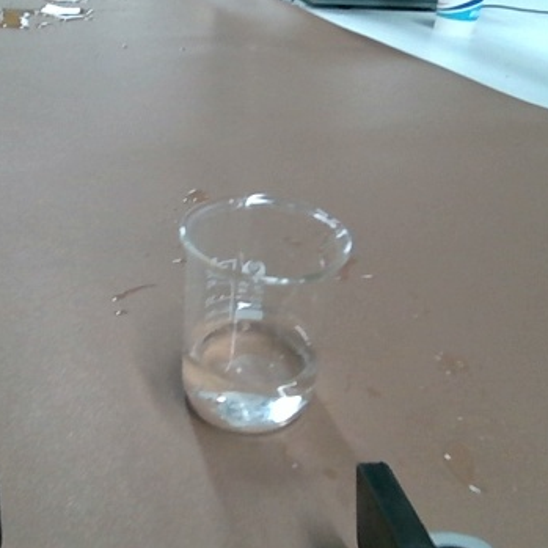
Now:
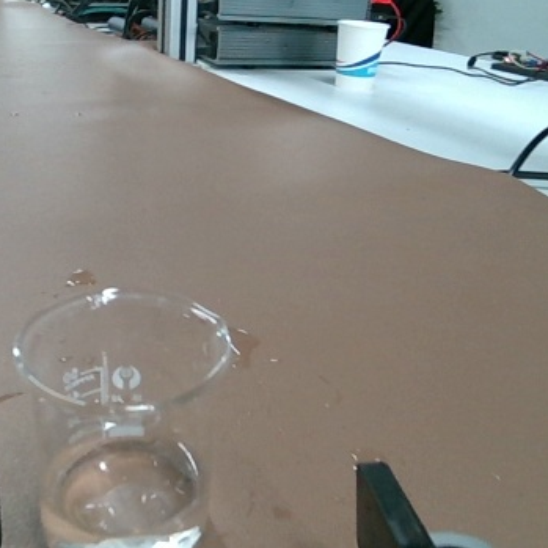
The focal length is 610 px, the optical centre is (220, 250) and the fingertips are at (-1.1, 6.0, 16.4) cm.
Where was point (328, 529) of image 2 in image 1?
[414, 409]
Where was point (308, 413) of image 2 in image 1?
[399, 321]
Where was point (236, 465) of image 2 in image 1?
[336, 354]
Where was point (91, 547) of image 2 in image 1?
[222, 395]
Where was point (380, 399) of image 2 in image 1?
[464, 316]
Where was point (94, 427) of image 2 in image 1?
[225, 308]
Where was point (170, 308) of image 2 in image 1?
[297, 213]
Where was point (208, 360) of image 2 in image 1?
[326, 257]
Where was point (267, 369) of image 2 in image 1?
[363, 283]
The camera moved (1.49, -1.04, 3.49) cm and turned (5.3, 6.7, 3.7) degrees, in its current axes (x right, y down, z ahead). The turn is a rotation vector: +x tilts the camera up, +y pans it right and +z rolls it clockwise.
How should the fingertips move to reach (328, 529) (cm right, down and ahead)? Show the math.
Same point in image 1: (414, 409)
Lens distortion: small
Without the rotation = (414, 409) rotated by (-5.3, -6.7, -3.7) degrees = (354, 454)
Parallax in y = 454 - 529 = -75 px
Pixels from centre = 454 - 250 = 204 px
Depth = (focal length * move down - pixels from centre * move ahead) / parallax = (610 * (-1.04) - 204 * 3.49) / (-75) = (-634.4 - 711.96) / (-75) = -1346.36 / (-75) = 18.0 cm
Right of the camera = (x - centre x) * depth / focal length = (328 - 220) * 18.0 / 610 = 3.2 cm
Down from the camera = (y - centre y) * depth / focal length = (529 - 250) * 18.0 / 610 = 8.2 cm
From the fingertips = (right, down, depth) - fingertips = (3.2, 8.2, 18.0) - (-1.1, 6.0, 16.4) = (4.3, 2.2, 1.6) cm
Between the fingers? no
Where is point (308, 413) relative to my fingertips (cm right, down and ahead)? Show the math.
Same point in image 1: (399, 321)
Lens distortion: small
Without the rotation = (399, 321) rotated by (-5.3, -6.7, -3.7) degrees = (332, 367)
Parallax in y = 367 - 413 = -46 px
Pixels from centre = 367 - 250 = 117 px
Depth = (focal length * move down - pixels from centre * move ahead) / parallax = (610 * (-1.04) - 117 * 3.49) / (-46) = (-634.4 - 408.33) / (-46) = -1042.73 / (-46) = 22.7 cm
Right of the camera = (x - centre x) * depth / focal length = (308 - 220) * 22.7 / 610 = 3.3 cm
Down from the camera = (y - centre y) * depth / focal length = (413 - 250) * 22.7 / 610 = 6.1 cm
From the fingertips = (right, down, depth) - fingertips = (3.3, 6.1, 22.7) - (-1.1, 6.0, 16.4) = (4.4, 0.1, 6.3) cm
Between the fingers? no
